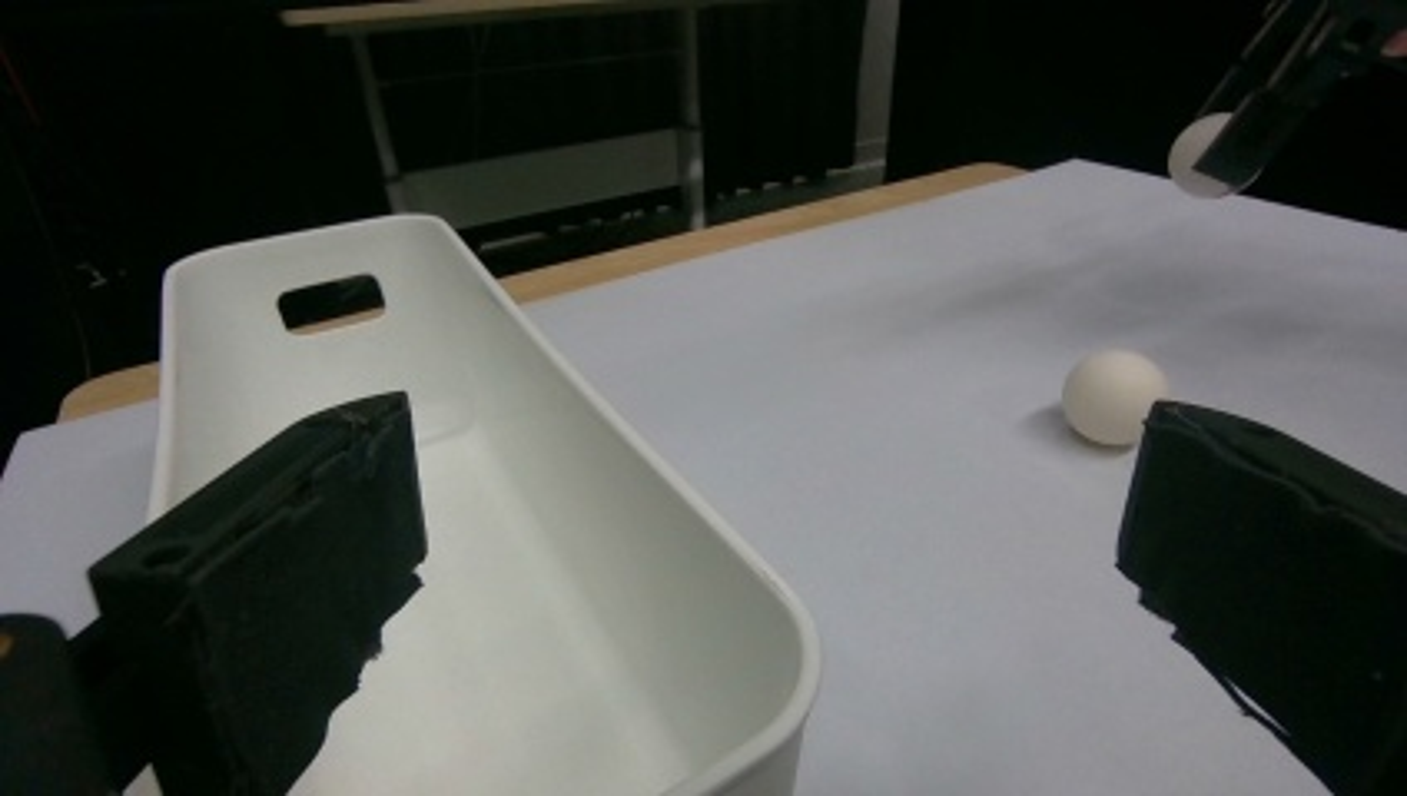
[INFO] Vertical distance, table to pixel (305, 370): 4.3 centimeters
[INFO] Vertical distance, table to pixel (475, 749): 0.0 centimeters
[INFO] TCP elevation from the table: 12.3 centimeters
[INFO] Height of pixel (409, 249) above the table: 8.4 centimeters
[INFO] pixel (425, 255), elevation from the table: 8.2 centimeters
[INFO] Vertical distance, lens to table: 19.1 centimeters
